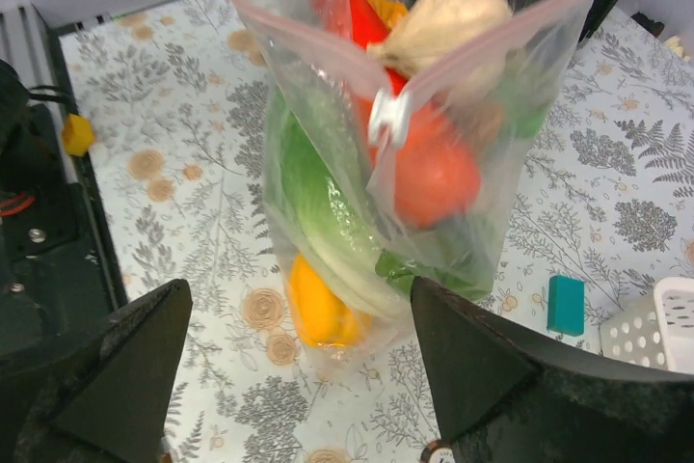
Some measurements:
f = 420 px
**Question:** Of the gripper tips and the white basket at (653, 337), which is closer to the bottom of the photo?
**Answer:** The white basket at (653, 337).

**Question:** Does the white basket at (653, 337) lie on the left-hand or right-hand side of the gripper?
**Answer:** Right.

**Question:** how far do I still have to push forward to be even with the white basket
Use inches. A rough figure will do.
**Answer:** 2 inches.

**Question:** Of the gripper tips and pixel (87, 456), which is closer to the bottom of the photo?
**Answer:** Pixel (87, 456).

